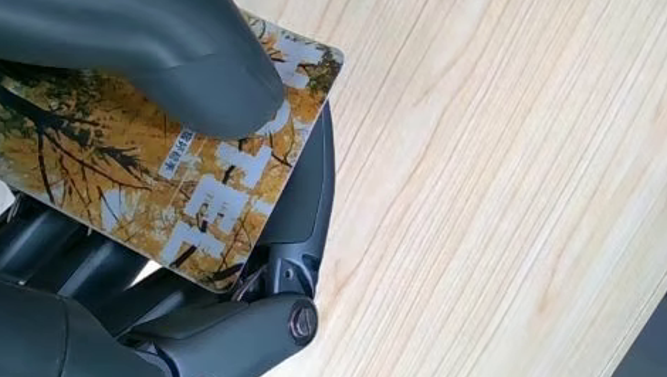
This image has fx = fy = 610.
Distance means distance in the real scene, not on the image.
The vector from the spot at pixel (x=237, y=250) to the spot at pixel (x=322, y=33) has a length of 5 in.
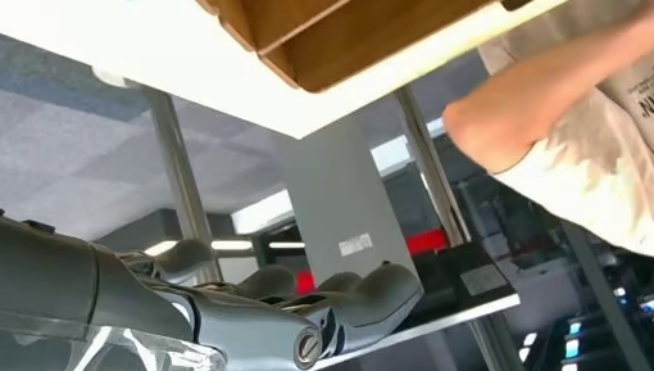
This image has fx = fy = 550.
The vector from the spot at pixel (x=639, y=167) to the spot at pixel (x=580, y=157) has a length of 3 in.
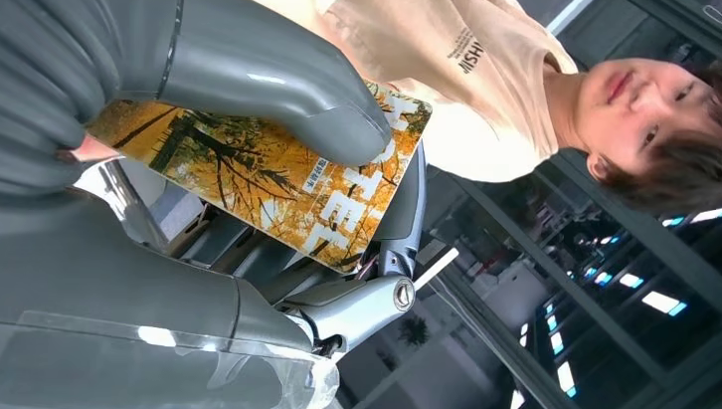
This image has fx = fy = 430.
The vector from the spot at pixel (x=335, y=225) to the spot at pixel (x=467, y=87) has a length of 22 in.
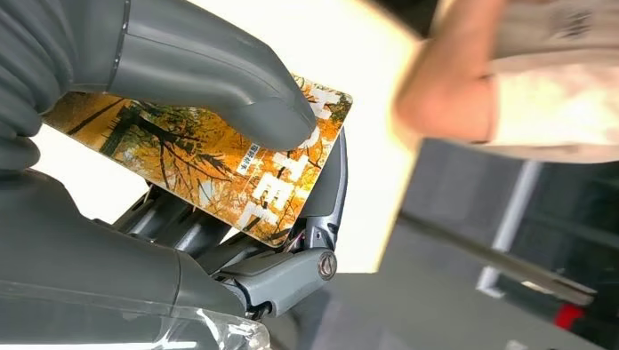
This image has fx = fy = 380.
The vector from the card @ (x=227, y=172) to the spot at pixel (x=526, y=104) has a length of 15 in.
